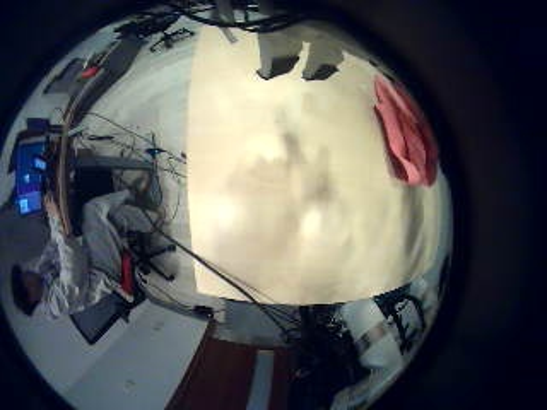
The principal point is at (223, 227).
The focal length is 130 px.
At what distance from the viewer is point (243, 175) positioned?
173 mm

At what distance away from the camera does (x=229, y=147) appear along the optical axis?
0.544 feet

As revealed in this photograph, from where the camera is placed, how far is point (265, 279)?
0.210 metres

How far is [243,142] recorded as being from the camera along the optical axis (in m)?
0.159

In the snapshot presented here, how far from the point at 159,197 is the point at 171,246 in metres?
0.474

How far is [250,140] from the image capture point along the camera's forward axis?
15.6cm

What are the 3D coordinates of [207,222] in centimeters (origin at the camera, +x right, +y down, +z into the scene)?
(-2.6, -0.7, 20.7)

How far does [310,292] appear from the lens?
0.641 ft

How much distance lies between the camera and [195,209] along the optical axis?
0.678ft

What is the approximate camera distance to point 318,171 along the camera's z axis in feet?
0.471

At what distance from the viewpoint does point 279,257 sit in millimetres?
193

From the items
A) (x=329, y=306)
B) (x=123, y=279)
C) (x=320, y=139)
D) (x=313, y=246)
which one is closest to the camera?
(x=320, y=139)

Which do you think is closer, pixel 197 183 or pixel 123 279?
pixel 197 183

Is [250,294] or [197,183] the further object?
[250,294]

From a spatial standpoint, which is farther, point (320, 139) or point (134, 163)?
point (134, 163)

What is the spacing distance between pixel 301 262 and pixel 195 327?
5.144ft

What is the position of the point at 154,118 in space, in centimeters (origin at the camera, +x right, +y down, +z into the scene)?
(-66.4, -105.4, 89.2)

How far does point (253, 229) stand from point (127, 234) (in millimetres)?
1455

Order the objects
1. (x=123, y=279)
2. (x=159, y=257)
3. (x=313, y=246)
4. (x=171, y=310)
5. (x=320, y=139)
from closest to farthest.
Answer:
(x=320, y=139), (x=313, y=246), (x=123, y=279), (x=159, y=257), (x=171, y=310)

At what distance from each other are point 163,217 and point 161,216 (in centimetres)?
2.5

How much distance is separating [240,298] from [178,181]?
996 millimetres

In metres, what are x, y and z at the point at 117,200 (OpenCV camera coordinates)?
(-0.641, -0.162, 0.622)

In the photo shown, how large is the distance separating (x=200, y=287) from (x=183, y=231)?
3.033 feet
